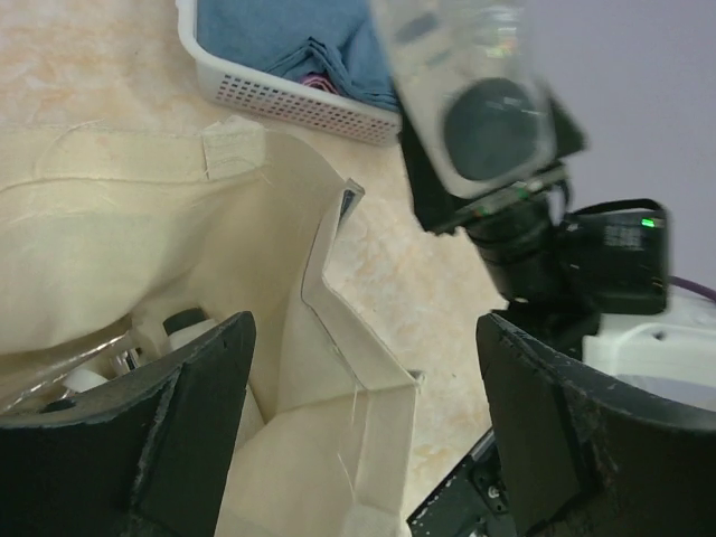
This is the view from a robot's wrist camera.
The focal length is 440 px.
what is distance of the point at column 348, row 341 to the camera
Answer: Around 23 cm.
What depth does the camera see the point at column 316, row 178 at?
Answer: About 27 cm.
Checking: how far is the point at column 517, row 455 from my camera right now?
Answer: I'd estimate 11 cm.
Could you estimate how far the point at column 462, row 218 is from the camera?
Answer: It's 24 cm away.
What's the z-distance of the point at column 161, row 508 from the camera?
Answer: About 8 cm from the camera.
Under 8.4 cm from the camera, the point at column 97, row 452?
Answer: yes
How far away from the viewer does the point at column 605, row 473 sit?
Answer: I'd say 7 cm.
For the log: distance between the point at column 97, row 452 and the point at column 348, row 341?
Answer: Just about 17 cm.
